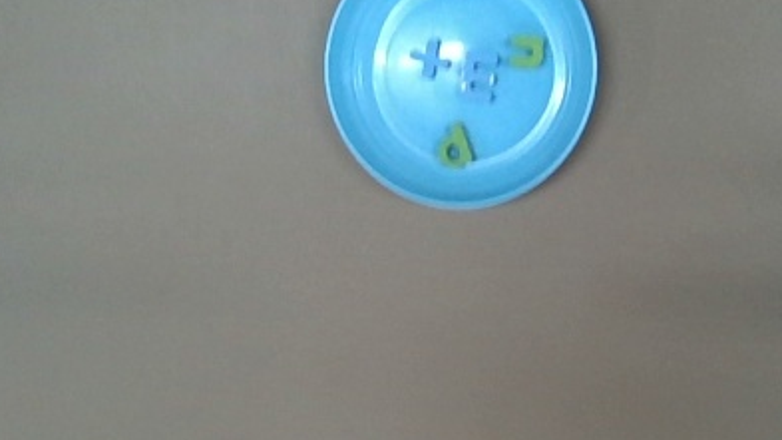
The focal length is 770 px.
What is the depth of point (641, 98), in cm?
57.3
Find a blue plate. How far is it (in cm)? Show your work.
Position in the image: (460, 46)
Endpoints: (325, 67), (595, 67)
Apparent span = 595 − 325 = 270 px
Actual span ≈ 19.9 cm
Depth = focal length × actual span / apparent span = 770 × 19.9 / 270 = 56.8 cm
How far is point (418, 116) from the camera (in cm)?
58.8
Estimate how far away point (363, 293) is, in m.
0.627
